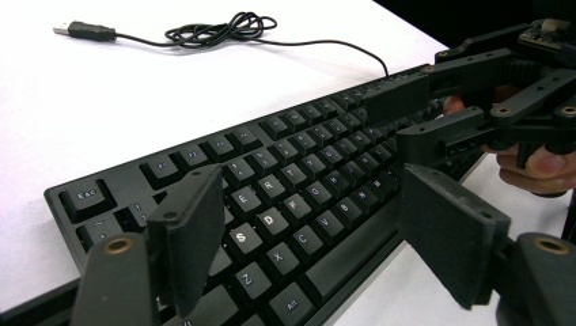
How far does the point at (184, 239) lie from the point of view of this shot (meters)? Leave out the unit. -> 0.071
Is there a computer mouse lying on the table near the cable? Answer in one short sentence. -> No, there's no mouse near the cable.
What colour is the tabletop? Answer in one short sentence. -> The tabletop is white.
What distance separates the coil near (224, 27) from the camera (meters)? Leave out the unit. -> 0.309
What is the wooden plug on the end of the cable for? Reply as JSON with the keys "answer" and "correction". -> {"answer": "It looks like a USB plug, for connecting the keyboard to a computer.", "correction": "The plug isn't wooden; it has a metal tip and a black grip."}
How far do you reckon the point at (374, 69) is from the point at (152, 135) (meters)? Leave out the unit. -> 0.285
